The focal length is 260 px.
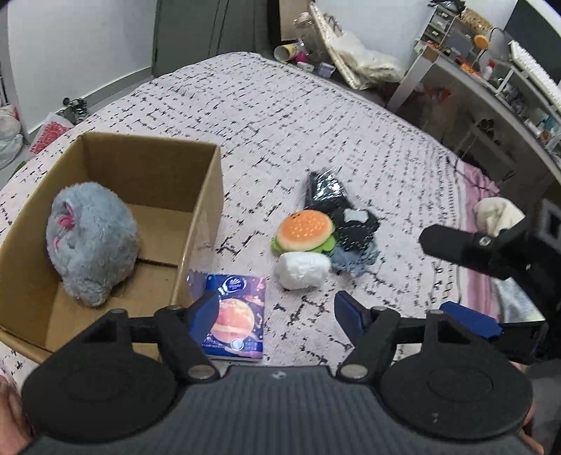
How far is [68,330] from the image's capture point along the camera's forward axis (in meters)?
0.166

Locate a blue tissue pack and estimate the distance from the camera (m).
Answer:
[236,317], 0.196 m

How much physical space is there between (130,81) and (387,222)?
1.637 meters

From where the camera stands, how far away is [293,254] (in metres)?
0.221

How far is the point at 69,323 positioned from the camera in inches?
6.70

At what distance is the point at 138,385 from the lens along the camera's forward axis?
49 mm

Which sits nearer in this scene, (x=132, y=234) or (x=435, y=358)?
(x=435, y=358)

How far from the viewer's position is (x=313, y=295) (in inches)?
9.63

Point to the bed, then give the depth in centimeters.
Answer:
[316,116], 46.5 centimeters

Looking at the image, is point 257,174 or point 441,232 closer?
point 441,232

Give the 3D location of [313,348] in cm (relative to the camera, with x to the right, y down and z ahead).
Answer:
(3.1, 10.2, 21.5)

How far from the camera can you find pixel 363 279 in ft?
0.868

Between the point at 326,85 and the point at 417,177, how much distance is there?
34.2 centimetres

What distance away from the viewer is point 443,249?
0.103 meters

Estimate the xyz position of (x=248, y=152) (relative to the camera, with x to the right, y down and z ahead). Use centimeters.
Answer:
(-4.1, -11.2, 34.8)

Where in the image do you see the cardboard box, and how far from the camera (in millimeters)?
(207, 196), 182 millimeters

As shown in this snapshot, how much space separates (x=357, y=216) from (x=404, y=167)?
24.0 centimetres

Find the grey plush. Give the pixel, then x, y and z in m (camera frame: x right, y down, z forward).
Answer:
[89,242], at (-0.147, 0.007, 0.166)

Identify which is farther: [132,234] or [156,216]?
[156,216]

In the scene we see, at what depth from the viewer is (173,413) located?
43 millimetres

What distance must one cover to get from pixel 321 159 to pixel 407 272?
20.4 cm
